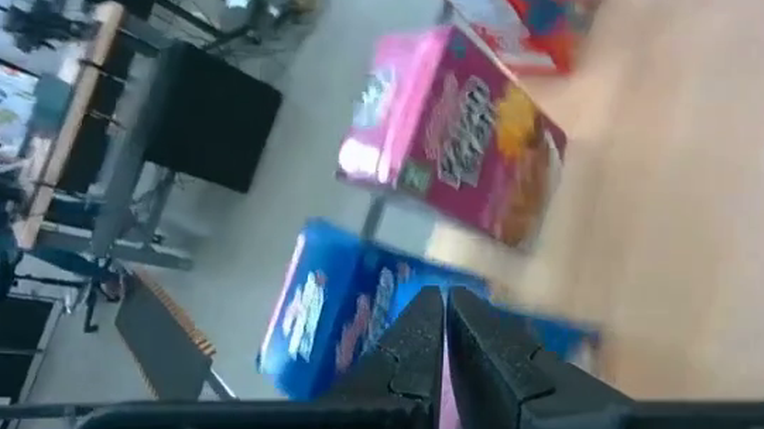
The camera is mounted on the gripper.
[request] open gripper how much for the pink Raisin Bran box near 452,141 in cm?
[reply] I'd estimate 7.3 cm.
